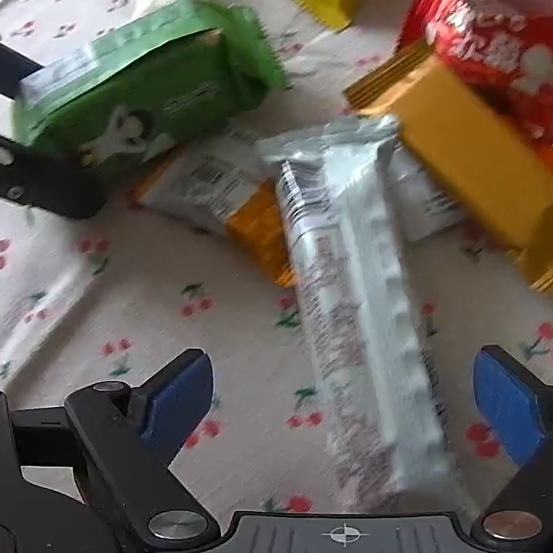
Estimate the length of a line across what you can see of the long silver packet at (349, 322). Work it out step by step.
Physical size ≈ 3.2 cm
Edge pixels: (304, 331), (417, 310)
Size in the image = √((417 − 304)² + (331 − 310)²) = 115 px
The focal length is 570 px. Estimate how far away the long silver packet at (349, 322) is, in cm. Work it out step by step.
Distance = focal length × physical size / size in the image = 570 × 3.2 / 115 = 15.9 cm
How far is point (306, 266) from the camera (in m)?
0.164
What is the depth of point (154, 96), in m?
0.191
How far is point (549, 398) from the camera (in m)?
0.098
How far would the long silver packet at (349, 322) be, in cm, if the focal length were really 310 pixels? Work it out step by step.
Distance = focal length × physical size / size in the image = 310 × 3.2 / 115 = 8.6 cm
